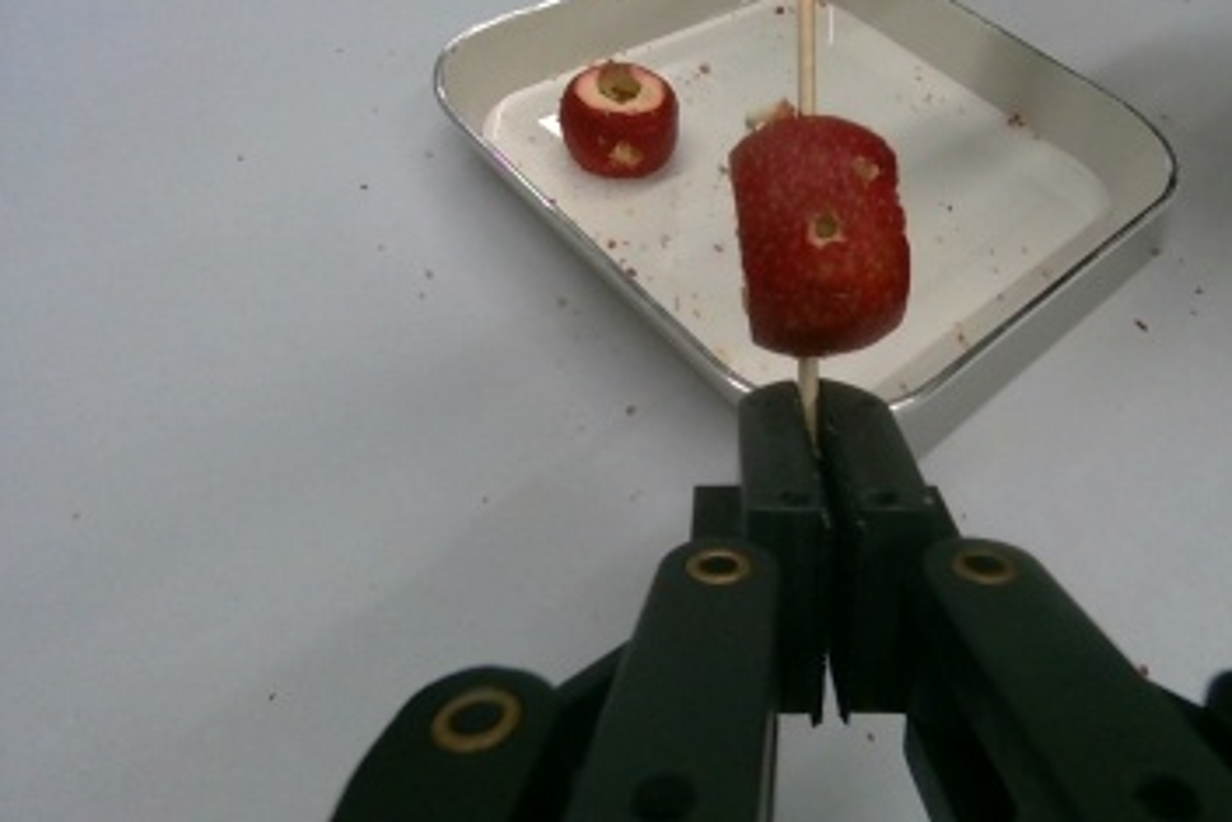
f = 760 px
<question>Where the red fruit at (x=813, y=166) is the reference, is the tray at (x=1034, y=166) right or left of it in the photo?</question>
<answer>Right.</answer>
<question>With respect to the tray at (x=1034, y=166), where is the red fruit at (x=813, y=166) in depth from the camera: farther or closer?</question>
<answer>Closer.</answer>
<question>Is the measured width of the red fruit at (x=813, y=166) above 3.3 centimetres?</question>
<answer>No.</answer>
